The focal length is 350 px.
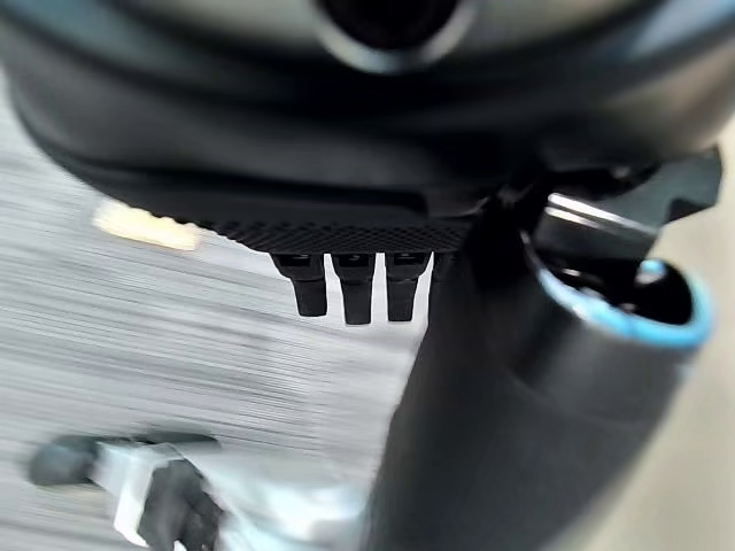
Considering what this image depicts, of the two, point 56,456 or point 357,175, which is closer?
point 357,175

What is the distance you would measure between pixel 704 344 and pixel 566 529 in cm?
33.0

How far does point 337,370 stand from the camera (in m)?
0.604

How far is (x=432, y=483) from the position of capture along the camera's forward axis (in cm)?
7.3

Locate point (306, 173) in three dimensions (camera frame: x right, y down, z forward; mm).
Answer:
(-13, -19, 57)

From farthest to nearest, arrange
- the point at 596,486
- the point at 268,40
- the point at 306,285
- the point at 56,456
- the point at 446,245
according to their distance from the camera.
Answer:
the point at 56,456, the point at 306,285, the point at 446,245, the point at 596,486, the point at 268,40

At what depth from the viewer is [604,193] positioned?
0.179ft

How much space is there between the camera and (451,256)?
0.135 m

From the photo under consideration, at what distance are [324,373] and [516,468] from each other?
1.855 ft

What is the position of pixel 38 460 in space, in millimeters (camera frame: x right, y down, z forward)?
(-487, 242, 482)

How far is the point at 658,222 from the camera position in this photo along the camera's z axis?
0.181ft

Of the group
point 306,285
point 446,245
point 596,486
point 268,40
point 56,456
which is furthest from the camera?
point 56,456

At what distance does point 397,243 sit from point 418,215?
1.9 centimetres

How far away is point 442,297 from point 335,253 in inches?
1.70

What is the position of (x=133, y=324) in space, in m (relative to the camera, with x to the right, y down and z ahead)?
(-0.387, 0.055, 0.540)

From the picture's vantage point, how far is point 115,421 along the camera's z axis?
0.523m

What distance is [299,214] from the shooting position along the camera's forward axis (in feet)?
0.232

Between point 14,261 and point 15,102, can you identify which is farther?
point 14,261

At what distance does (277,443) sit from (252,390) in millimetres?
95

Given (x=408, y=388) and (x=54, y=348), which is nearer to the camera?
(x=408, y=388)

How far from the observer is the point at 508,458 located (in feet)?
0.203

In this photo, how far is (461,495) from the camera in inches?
2.77
